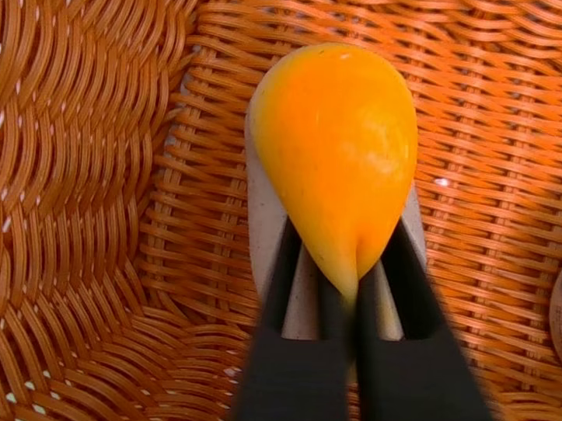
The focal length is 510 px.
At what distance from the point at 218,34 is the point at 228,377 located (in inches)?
4.38

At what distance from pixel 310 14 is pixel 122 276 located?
0.355 feet

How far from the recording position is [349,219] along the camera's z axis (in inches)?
3.79

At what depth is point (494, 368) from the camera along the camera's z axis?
0.18 metres

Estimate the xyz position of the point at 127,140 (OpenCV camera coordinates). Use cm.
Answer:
(-4.6, -2.1, 15.3)

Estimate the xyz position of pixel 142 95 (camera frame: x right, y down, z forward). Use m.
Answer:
(-0.042, -0.035, 0.155)

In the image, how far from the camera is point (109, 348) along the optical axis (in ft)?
0.47

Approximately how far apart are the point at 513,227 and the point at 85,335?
0.476 ft

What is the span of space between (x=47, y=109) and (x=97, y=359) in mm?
66

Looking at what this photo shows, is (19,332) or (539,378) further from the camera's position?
(539,378)

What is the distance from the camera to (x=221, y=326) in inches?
6.55

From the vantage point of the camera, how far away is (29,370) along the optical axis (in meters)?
0.12

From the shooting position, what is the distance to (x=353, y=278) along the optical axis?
0.09 m

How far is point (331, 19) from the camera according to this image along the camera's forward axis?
17.5 cm

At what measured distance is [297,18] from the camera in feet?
0.57

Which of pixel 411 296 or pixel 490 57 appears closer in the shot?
pixel 411 296

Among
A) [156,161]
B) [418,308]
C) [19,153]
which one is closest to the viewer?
[418,308]

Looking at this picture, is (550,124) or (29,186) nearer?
(29,186)

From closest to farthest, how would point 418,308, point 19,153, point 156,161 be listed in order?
1. point 418,308
2. point 19,153
3. point 156,161

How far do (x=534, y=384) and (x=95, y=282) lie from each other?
0.15 metres

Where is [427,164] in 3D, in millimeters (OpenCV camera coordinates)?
(51, -16, 177)

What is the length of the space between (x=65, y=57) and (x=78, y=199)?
3.7 centimetres

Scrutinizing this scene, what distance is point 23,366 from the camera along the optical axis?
0.12 meters
